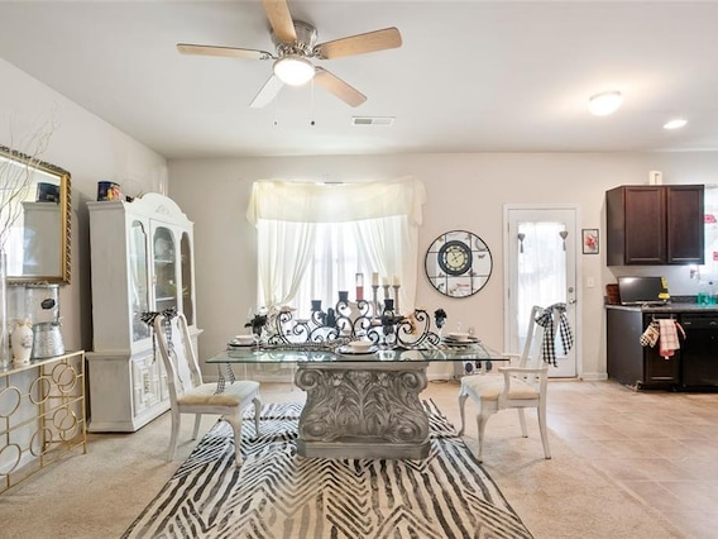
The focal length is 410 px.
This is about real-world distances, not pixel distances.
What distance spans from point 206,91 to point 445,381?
3740 millimetres

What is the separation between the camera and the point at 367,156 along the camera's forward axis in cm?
475

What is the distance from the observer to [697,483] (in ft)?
7.99

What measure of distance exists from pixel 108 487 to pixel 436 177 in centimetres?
412

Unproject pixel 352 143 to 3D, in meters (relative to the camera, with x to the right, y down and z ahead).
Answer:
(-0.08, -1.32, 4.32)

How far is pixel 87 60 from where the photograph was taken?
2.55 metres

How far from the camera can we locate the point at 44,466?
2.57m

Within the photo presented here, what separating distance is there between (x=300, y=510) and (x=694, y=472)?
240cm

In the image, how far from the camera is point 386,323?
9.08ft

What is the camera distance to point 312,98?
318 centimetres

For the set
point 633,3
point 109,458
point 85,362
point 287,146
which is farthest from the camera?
point 287,146

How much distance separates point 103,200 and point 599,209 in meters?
5.08

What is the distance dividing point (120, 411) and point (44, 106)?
7.63 ft

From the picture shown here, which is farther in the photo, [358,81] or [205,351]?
[205,351]

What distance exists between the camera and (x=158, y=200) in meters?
3.68

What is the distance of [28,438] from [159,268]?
1606mm

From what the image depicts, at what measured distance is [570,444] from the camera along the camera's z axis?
9.73 ft

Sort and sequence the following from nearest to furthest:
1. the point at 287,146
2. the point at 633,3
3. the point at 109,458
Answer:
the point at 633,3 → the point at 109,458 → the point at 287,146

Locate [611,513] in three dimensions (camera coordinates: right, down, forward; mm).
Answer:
(1271, 1228, 2115)

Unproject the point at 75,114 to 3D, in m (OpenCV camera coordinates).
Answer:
(-2.25, -1.23, 3.18)

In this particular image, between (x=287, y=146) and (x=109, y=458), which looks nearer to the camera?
(x=109, y=458)

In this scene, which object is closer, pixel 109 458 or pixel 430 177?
pixel 109 458

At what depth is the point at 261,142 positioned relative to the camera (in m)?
4.21
